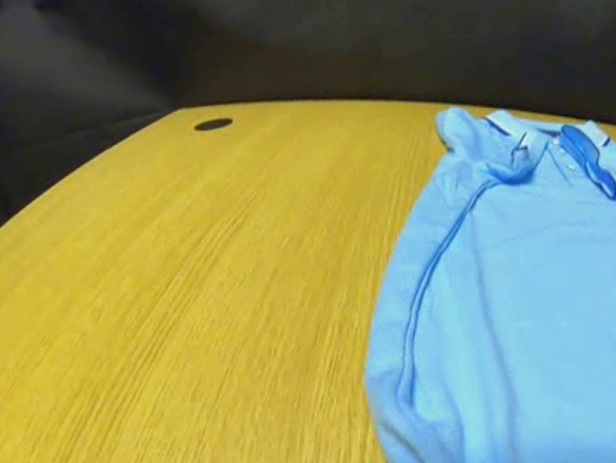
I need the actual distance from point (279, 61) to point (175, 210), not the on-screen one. 38.4 cm.
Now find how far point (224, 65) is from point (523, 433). 69.0 cm.
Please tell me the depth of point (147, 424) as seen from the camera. 19.3 cm.
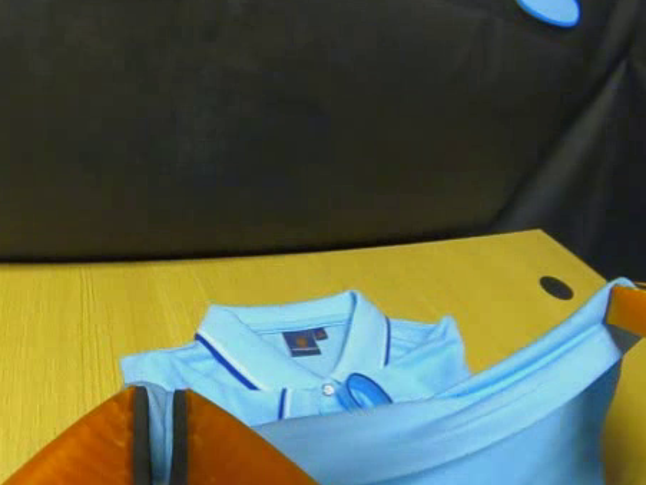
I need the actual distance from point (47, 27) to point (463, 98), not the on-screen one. 38.9 cm.
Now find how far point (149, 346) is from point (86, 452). 22.8 cm.
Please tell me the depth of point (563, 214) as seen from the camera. 74.5 cm.
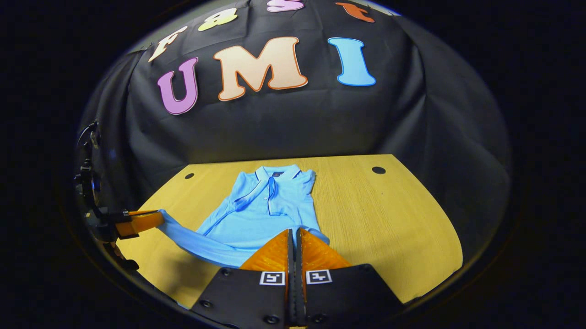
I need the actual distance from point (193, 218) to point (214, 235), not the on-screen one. 11.8 cm.
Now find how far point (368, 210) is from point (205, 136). 69.9 cm.
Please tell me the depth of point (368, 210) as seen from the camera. 32.5 cm.
